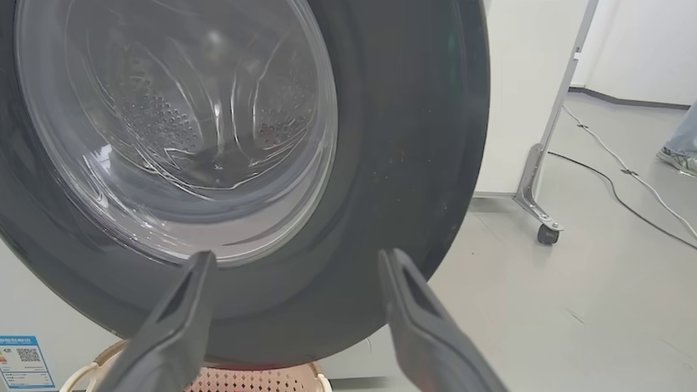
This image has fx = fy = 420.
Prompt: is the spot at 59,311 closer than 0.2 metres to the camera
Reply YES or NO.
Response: NO

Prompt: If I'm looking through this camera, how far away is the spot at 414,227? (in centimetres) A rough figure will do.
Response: approx. 28 centimetres

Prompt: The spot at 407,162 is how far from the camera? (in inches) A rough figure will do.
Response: approx. 11 inches

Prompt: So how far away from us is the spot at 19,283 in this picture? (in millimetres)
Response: approx. 429 millimetres

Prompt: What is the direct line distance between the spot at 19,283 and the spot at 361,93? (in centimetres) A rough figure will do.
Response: approx. 45 centimetres

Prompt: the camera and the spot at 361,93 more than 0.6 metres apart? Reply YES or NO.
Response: NO

